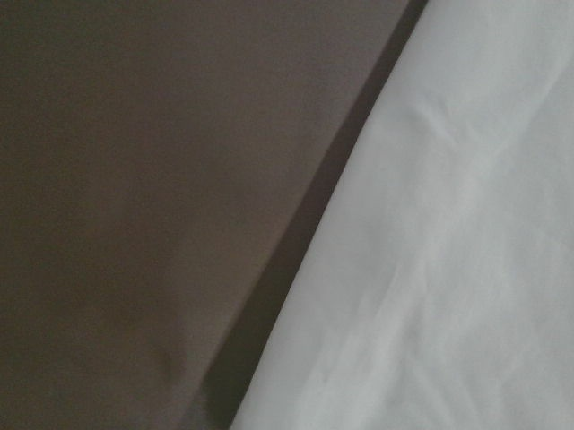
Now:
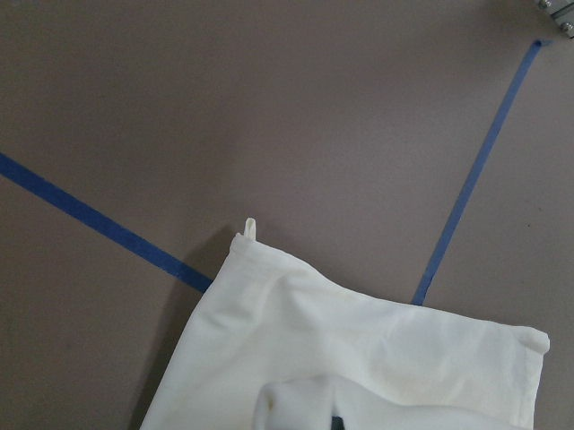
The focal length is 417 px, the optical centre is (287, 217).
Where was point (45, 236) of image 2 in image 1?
out of view
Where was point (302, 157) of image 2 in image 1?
out of view
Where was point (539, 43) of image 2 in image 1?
out of view
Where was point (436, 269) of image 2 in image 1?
out of view
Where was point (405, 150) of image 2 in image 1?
out of view
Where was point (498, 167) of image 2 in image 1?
out of view
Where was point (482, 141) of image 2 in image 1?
out of view
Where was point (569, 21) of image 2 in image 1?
out of view
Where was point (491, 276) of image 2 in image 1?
out of view
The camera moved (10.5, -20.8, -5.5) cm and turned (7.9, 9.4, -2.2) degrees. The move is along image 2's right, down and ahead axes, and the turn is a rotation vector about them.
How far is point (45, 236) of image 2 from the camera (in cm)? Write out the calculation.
In image 1: out of view, so can't triangulate
Estimated depth ≈ 23.8 cm
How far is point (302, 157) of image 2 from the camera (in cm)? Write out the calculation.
In image 1: out of view, so can't triangulate
Estimated depth ≈ 29.8 cm
